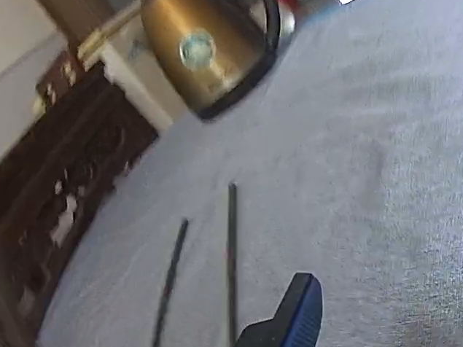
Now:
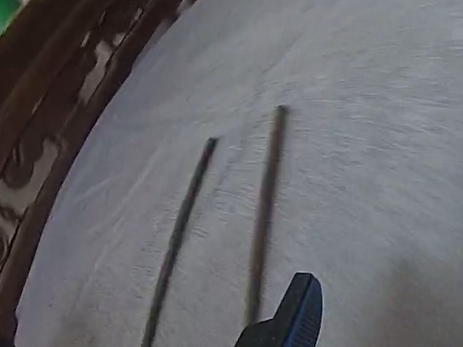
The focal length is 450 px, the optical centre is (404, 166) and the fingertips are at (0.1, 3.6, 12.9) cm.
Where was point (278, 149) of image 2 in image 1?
[236, 235]
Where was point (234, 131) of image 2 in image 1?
[198, 222]
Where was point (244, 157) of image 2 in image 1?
[210, 240]
